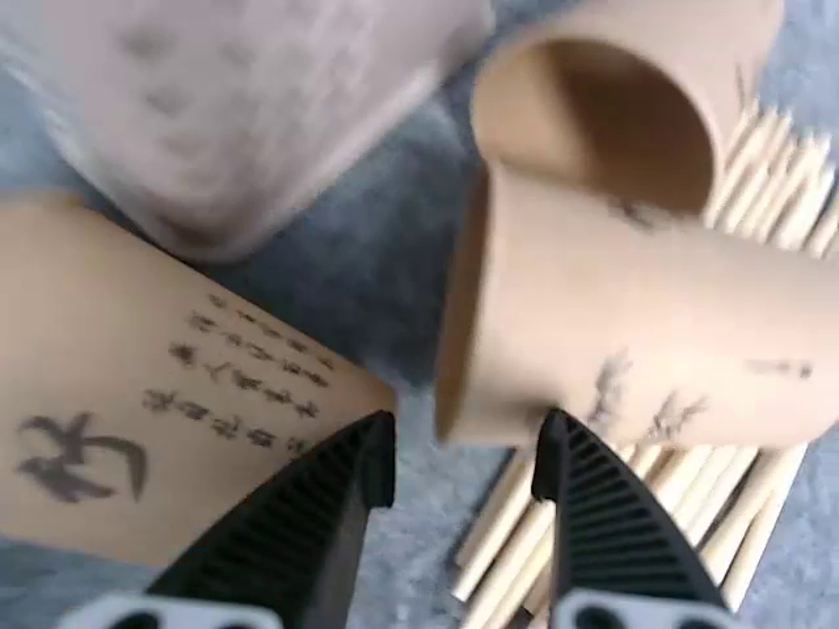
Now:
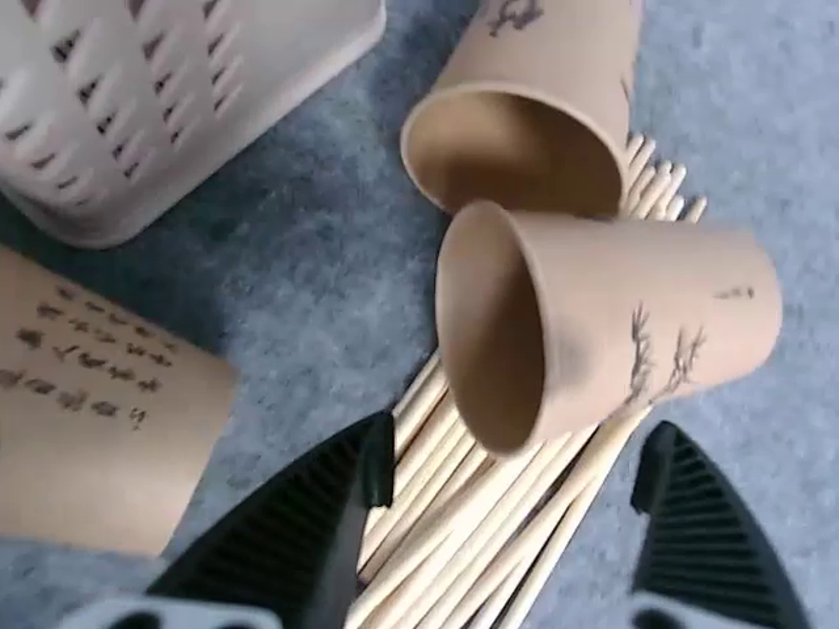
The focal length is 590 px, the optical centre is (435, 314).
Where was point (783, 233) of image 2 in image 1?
out of view
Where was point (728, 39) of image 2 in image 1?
out of view
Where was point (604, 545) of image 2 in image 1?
[798, 565]
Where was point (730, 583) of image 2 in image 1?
on the gripper
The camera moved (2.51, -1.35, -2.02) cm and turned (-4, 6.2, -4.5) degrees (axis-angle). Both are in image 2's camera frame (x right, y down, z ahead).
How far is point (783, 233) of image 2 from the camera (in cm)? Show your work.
Same point in image 1: out of view, so can't triangulate
Depth by eye ≈ 27.5 cm
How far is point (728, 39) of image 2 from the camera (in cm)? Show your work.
Same point in image 1: out of view, so can't triangulate
Depth by eye ≈ 27.4 cm
